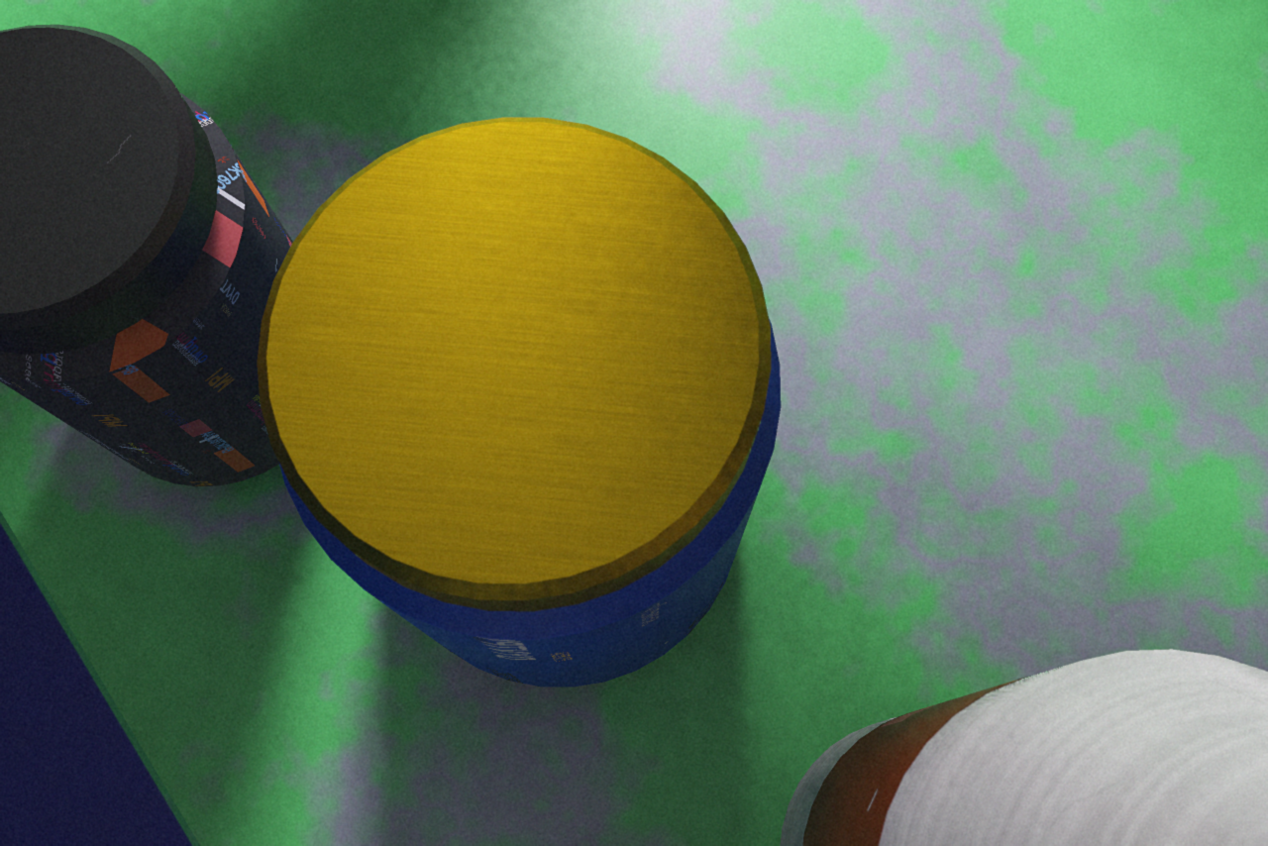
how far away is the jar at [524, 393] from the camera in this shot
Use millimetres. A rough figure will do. 176 mm
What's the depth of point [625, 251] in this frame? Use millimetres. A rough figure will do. 182 mm
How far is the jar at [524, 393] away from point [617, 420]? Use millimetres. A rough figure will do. 14 mm
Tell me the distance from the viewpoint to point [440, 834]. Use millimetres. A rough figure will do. 266 mm
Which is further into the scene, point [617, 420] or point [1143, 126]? Point [1143, 126]
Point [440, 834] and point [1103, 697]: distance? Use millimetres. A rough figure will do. 176 mm
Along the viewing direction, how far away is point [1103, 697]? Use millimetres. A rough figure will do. 127 mm
